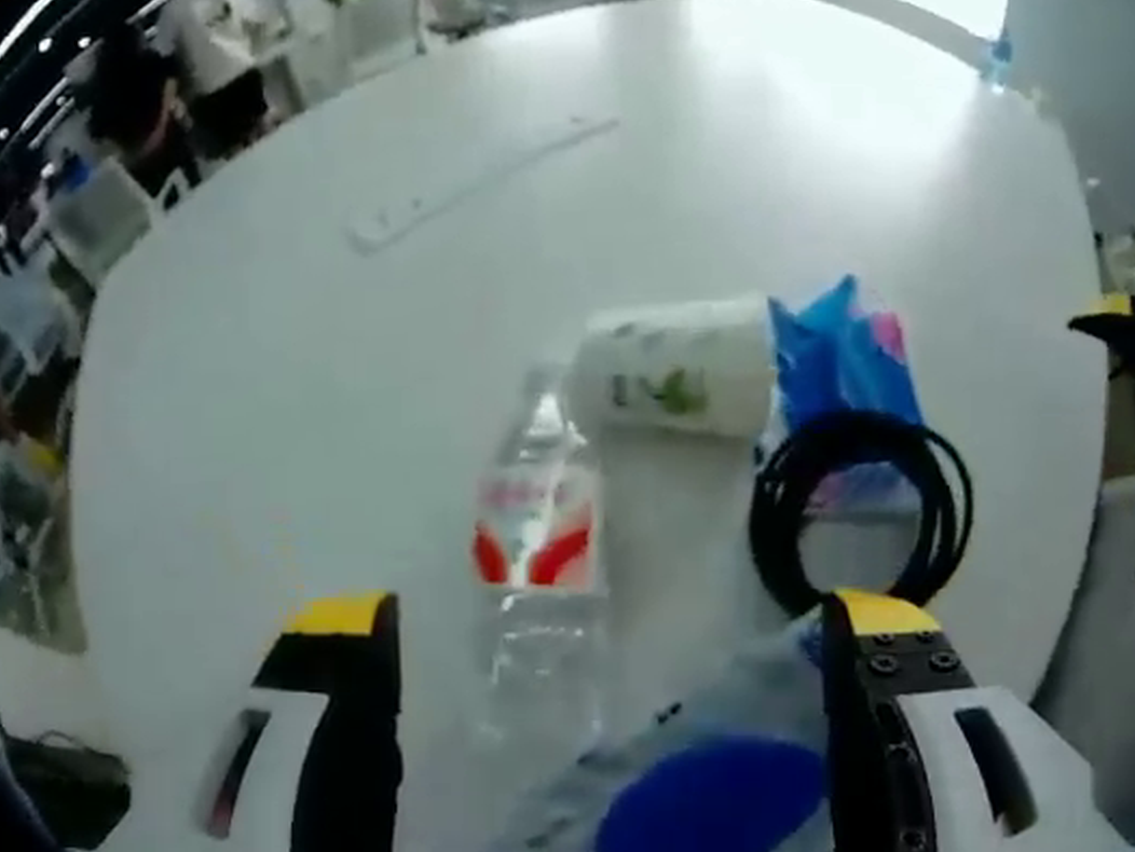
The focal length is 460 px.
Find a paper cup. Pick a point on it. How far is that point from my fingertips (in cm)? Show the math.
Where the fingertips would meet: at (598, 581), depth ≈ 12.4 cm
Paper cup: at (682, 367), depth ≈ 18.6 cm
Ahead = object depth - fingertip depth = 18.6 - 12.4 = 6.2 cm
Right of the fingertips ≈ 3.4 cm
Down from the fingertips ≈ -6.5 cm
Distance = √(ahead² + right² + down²) = √(6.2² + 3.4² + (-6.5)²) = 9.6 cm
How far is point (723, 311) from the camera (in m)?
0.191
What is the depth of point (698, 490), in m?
0.215
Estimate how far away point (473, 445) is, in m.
0.231
